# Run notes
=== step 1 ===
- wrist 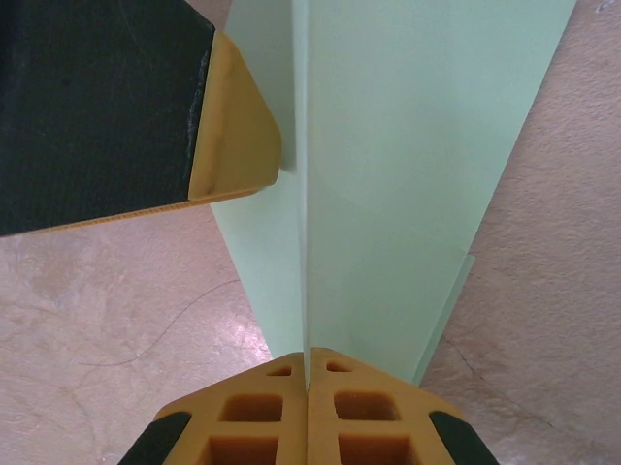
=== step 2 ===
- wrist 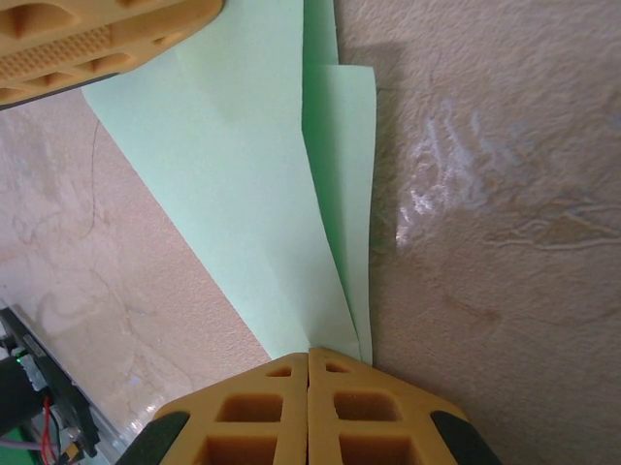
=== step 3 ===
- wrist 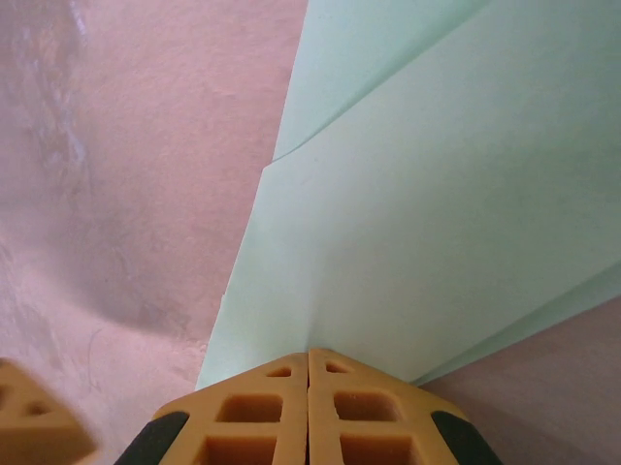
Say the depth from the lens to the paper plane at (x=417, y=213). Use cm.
6.6
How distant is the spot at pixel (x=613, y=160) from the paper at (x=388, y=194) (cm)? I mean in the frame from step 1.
5.3
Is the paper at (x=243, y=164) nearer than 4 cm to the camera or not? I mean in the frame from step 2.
no
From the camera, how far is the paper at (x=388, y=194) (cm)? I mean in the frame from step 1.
10.7
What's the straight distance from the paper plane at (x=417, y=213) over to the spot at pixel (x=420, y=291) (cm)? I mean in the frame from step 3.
1.5
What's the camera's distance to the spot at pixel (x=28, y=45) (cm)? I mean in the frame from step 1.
6.0
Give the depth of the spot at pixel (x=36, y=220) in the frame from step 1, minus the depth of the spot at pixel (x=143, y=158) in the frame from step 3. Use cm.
-5.0
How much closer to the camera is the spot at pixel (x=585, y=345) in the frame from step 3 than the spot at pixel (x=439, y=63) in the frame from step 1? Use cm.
4.4
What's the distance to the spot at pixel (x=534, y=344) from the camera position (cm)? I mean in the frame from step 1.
9.5
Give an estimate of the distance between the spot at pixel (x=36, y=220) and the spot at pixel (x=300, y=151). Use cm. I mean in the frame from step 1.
7.3
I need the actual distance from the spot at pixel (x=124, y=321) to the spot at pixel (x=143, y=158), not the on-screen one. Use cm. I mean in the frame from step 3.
7.7
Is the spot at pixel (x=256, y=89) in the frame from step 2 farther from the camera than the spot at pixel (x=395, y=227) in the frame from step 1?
no
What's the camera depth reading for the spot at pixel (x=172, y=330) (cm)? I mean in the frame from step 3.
13.3
